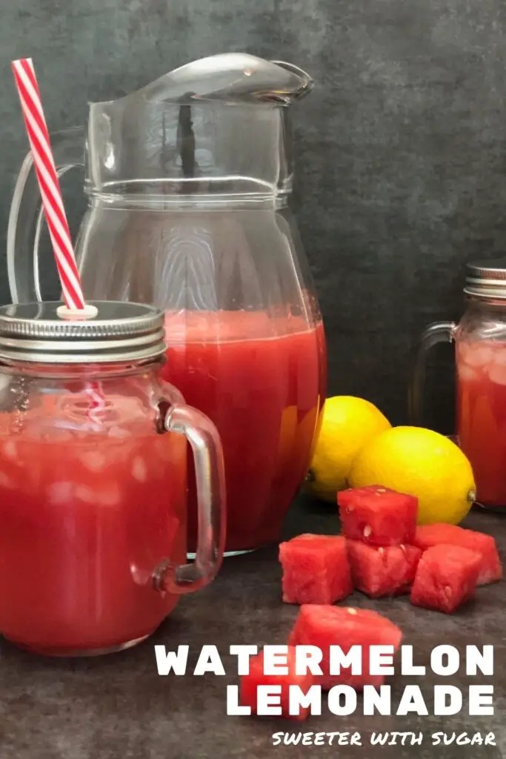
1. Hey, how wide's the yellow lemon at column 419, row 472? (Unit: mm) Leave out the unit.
64
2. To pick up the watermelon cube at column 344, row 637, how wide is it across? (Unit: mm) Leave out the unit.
36
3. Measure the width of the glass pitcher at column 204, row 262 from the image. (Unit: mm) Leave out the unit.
140
